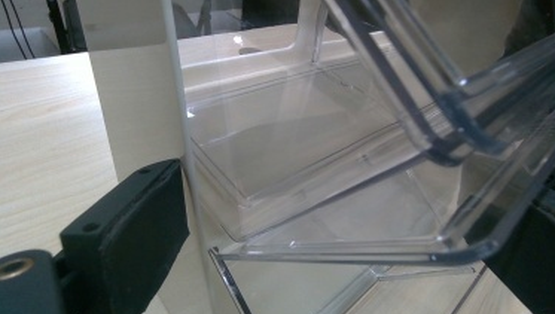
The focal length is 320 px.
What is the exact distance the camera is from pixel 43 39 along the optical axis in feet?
4.203

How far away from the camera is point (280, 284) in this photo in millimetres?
235

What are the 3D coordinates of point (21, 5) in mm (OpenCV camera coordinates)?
(-940, -559, 1214)

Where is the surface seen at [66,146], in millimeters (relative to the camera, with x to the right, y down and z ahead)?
(-193, -10, 302)

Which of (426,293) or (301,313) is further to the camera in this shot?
(426,293)

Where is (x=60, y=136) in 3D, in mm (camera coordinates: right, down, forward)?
(-204, -20, 310)

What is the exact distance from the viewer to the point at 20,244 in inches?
8.98

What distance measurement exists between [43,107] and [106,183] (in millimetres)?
132

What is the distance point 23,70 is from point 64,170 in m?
0.181

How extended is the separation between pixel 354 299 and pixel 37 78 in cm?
40.4

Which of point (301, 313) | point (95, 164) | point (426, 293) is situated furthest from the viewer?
point (95, 164)

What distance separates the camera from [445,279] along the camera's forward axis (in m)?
0.264

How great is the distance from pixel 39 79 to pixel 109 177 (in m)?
0.183

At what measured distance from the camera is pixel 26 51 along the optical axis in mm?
1211

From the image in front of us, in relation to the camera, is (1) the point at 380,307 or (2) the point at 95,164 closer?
(1) the point at 380,307

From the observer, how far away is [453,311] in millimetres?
242

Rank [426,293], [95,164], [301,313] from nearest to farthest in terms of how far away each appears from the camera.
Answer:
[301,313] < [426,293] < [95,164]

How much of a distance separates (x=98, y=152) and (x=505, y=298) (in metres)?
0.373

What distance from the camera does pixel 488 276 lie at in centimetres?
27.1

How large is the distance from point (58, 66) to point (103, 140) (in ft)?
0.513

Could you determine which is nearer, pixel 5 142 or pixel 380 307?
pixel 380 307

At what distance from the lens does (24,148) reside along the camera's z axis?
0.292m

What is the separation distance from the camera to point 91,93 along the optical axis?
1.197 ft
